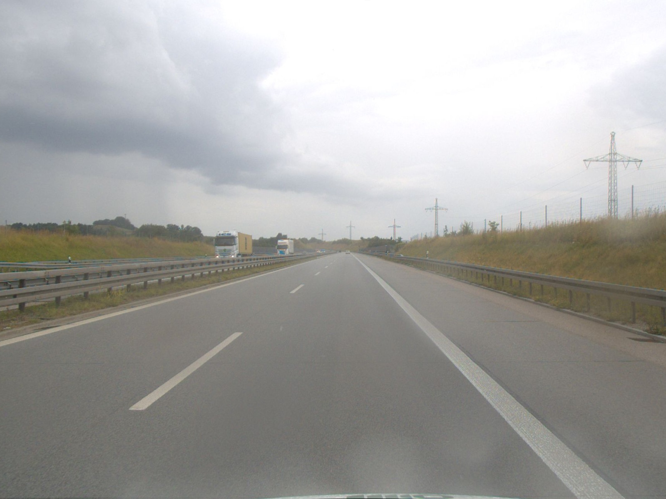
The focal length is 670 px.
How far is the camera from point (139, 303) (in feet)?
69.0

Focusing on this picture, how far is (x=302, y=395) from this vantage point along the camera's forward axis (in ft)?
23.7

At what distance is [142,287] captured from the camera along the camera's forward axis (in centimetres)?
2567

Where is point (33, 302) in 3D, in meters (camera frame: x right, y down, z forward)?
(-6.71, 1.13, 15.45)

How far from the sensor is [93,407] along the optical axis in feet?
21.9

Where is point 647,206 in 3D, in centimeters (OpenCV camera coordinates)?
(1112, -144, 2323)

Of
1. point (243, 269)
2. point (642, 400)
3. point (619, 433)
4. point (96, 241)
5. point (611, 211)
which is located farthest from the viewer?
point (96, 241)

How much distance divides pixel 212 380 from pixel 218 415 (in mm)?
1732

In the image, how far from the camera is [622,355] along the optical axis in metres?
9.70

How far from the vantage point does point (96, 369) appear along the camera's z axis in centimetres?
883

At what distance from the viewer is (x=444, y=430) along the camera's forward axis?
5.75 meters

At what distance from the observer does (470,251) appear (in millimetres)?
47411

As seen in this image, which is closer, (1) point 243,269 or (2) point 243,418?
(2) point 243,418

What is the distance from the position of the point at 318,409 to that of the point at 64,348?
6.16 m

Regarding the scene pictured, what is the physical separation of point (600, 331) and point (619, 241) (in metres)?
10.7

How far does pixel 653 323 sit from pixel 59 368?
10347 millimetres

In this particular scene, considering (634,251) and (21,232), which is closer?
(634,251)

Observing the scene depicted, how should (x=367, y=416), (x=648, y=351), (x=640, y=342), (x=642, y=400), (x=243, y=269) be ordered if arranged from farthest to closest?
(x=243, y=269), (x=640, y=342), (x=648, y=351), (x=642, y=400), (x=367, y=416)

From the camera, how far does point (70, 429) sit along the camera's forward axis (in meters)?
5.93

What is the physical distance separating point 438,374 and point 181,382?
3.13 meters

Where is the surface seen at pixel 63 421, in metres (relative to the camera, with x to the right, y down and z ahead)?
(-2.44, 1.49, 6.22)

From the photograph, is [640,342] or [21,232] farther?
[21,232]

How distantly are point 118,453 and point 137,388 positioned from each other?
2.62m
